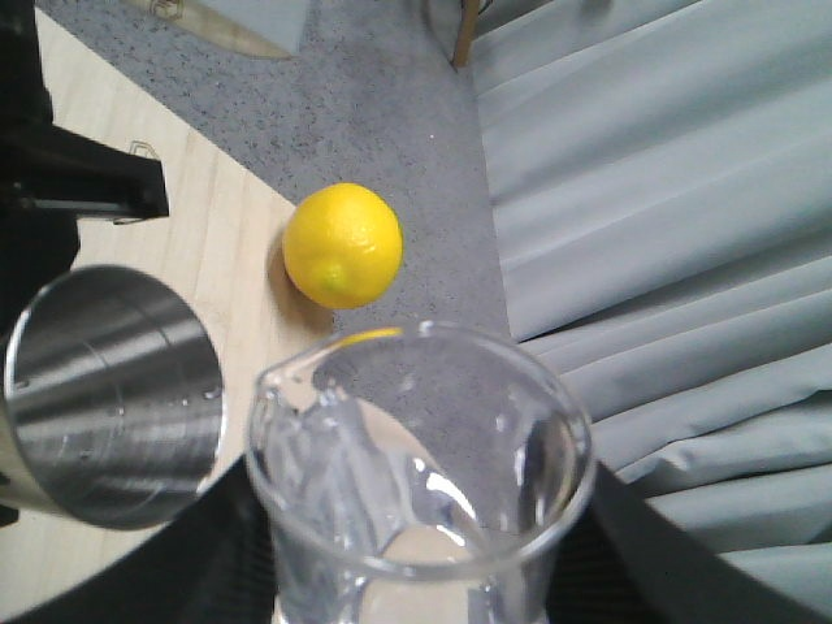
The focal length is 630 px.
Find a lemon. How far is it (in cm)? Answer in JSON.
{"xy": [342, 234], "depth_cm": 32.4}
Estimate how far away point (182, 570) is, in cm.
7.1
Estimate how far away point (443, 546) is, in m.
0.119
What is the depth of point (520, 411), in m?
0.111
